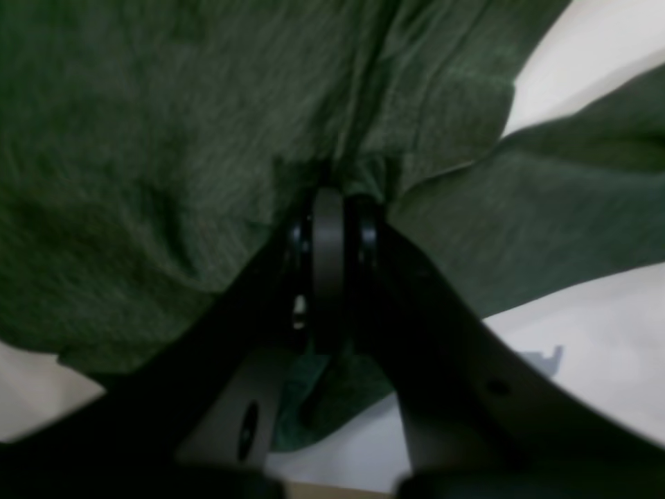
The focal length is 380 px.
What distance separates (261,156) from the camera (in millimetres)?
113

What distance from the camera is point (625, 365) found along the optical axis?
15.2 centimetres

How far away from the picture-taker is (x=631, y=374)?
0.502ft

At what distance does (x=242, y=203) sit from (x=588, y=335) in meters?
0.140

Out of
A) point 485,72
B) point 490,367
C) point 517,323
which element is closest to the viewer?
point 490,367

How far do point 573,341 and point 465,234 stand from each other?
0.237 feet

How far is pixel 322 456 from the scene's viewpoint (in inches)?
6.67

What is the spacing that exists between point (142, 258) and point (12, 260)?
41 millimetres

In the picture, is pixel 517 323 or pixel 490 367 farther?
pixel 517 323

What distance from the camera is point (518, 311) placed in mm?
142

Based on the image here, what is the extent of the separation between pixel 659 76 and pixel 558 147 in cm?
3.6

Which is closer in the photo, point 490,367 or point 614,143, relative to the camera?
point 490,367

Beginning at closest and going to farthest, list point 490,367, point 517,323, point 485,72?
point 490,367 < point 485,72 < point 517,323

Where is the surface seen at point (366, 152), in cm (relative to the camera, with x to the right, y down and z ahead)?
(1.0, -2.8, 11.1)

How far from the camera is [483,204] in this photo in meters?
0.117

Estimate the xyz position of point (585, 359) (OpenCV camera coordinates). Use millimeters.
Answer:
(102, 44, 150)

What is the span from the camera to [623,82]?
0.114 meters

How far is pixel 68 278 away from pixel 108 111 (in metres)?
0.056

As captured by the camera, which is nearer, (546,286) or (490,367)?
(490,367)

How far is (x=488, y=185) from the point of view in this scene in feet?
0.381

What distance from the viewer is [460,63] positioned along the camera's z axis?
104 millimetres

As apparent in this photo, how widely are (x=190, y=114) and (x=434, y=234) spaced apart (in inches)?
3.22

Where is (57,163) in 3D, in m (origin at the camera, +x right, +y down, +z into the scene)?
(-0.081, -0.025, 0.113)
